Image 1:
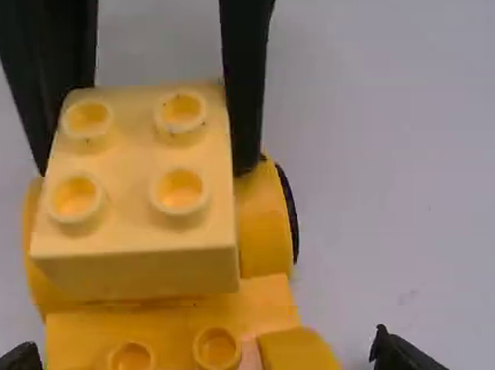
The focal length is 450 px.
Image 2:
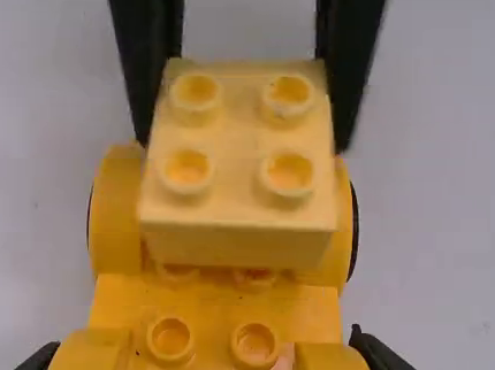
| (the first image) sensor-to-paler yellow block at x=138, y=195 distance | 7.4 cm |
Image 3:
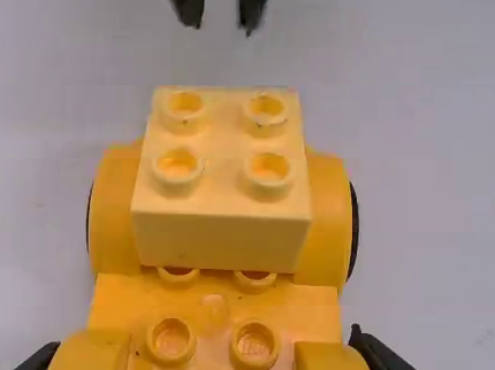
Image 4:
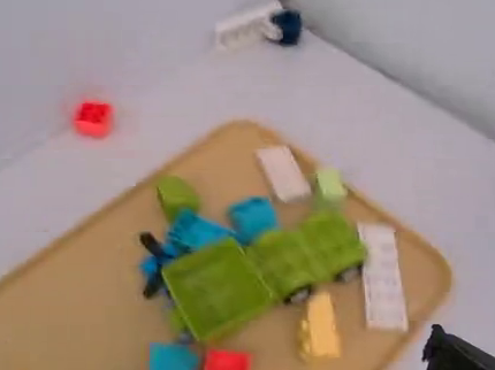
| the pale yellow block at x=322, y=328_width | 2.7 cm |
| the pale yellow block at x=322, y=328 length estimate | 4.6 cm |
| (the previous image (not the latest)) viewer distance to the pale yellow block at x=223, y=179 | 8.4 cm |
